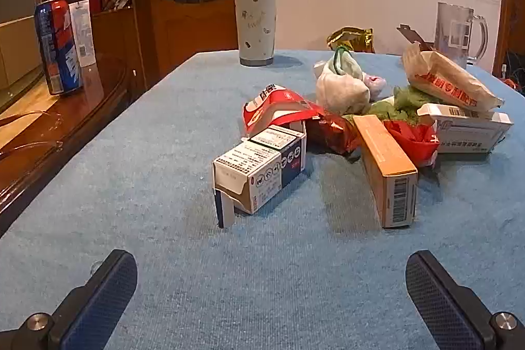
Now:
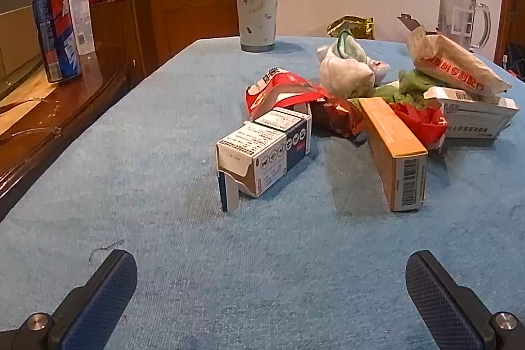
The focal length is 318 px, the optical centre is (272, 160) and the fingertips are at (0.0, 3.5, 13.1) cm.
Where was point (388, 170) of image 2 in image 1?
[380, 188]
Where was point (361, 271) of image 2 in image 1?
[352, 286]
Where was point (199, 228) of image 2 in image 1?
[196, 244]
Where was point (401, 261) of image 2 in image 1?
[391, 276]
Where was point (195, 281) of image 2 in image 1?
[192, 295]
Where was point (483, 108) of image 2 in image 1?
[477, 123]
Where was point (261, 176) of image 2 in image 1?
[256, 193]
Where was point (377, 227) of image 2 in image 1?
[368, 243]
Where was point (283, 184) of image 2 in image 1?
[278, 201]
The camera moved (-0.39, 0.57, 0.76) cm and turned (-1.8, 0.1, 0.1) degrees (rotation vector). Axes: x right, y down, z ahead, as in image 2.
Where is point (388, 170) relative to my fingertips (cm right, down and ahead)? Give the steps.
Match in image 1: (380, 188)
Lens distortion: small
Without the rotation = (380, 188) rotated by (1.8, -0.1, -0.1) degrees = (379, 178)
Disparity in x = 379 − 388 = -9 px, too small to triangulate
Depth by eye ≈ 20.2 cm
Right of the camera ≈ 7.8 cm
Down from the camera ≈ 0.7 cm
From the fingertips = (right, down, depth) − fingertips = (7.8, 0.7, 20.2) − (0.0, 3.5, 13.1) = (7.8, -2.8, 7.1) cm
Is that point where the fingertips would close? no
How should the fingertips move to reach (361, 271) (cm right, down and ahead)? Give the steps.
Match in image 1: (352, 286)
Lens distortion: too large to triangulate
Depth by eye ≈ 16.6 cm
Right of the camera ≈ 5.0 cm
Down from the camera ≈ 6.2 cm
From the fingertips = (right, down, depth) − fingertips = (5.0, 6.2, 16.6) − (0.0, 3.5, 13.1) = (5.0, 2.7, 3.5) cm
Is that point where the fingertips would close? no
